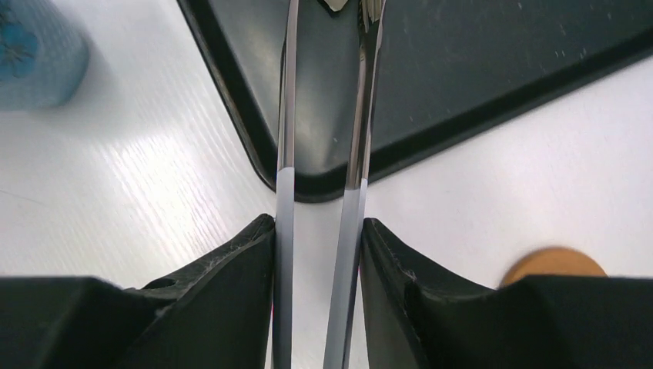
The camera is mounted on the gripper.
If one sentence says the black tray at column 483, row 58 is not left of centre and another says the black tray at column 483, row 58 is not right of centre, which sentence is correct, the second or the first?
the first

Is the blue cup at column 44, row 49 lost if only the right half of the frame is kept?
yes

